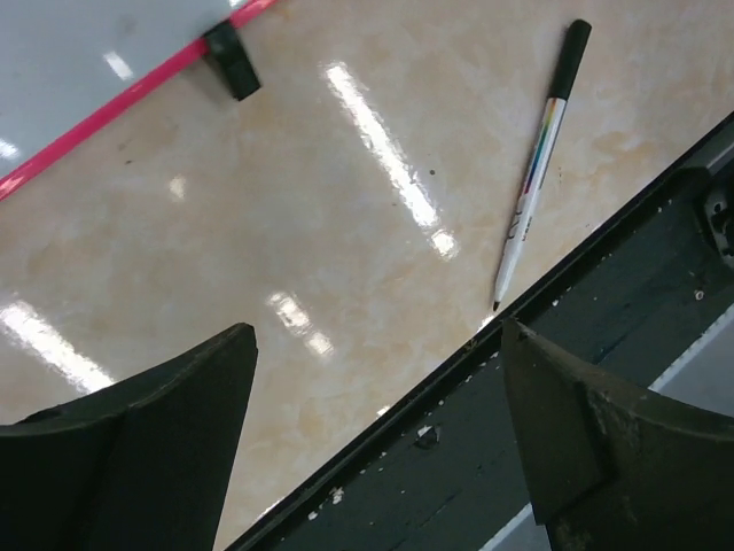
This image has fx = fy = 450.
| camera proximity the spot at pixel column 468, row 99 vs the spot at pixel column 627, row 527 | the spot at pixel column 627, row 527 |
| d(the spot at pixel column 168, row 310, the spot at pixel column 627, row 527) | 20.4cm |
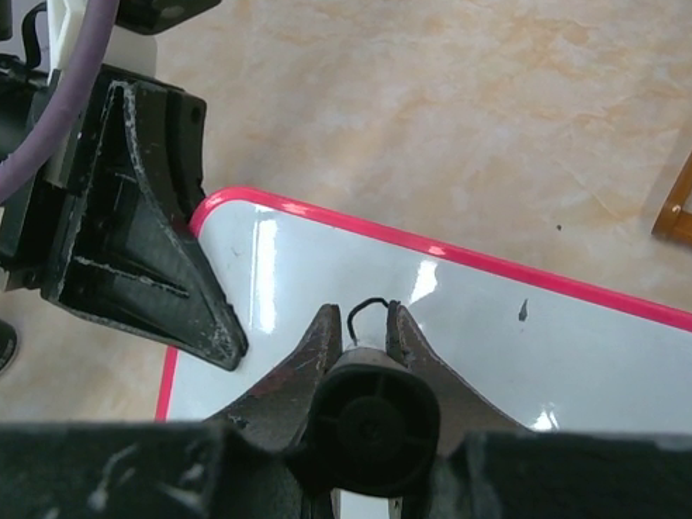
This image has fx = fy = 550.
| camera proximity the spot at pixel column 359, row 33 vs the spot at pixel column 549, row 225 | the spot at pixel column 549, row 225 |
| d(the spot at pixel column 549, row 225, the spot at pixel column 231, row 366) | 27.7cm |
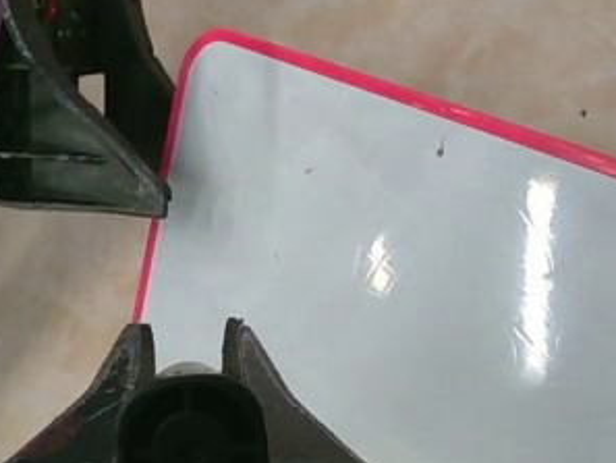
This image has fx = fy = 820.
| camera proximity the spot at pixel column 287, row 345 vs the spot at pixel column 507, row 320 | the spot at pixel column 507, row 320 |
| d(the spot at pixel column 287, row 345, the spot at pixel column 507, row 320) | 10.3cm |
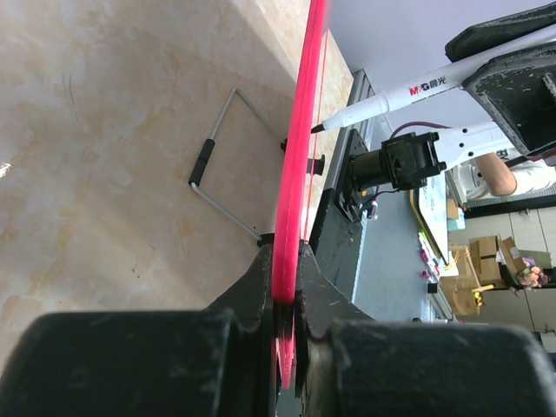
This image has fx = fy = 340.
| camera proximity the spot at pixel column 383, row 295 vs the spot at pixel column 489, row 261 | the spot at pixel column 383, row 295 |
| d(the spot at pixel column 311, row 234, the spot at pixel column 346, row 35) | 49.5cm |
